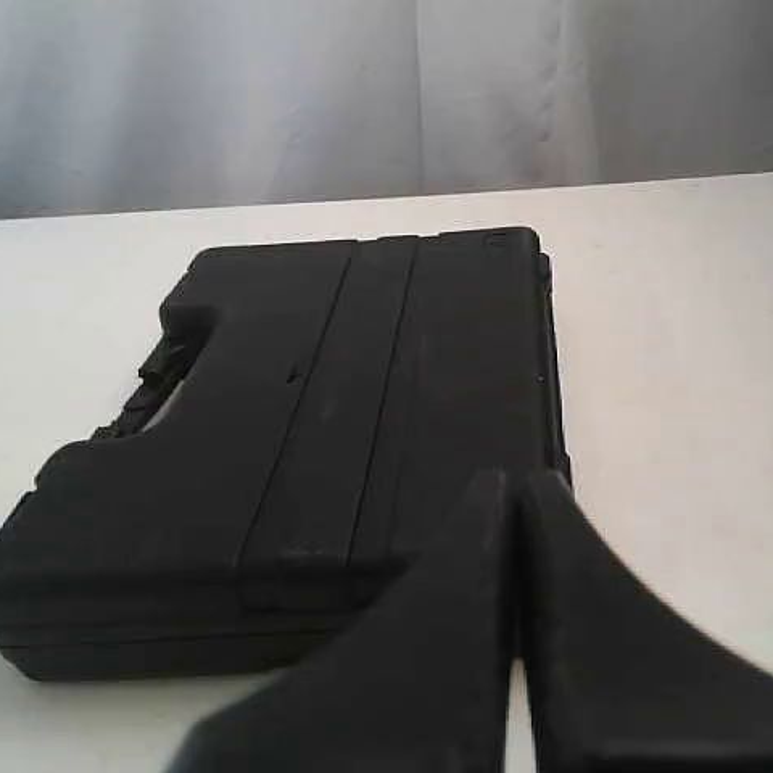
Aligning the TCP with the case at (298,437) requires a shift to the left.
The forward distance from the fingertips along the gripper's axis to the case at (298,437) is 20 cm.
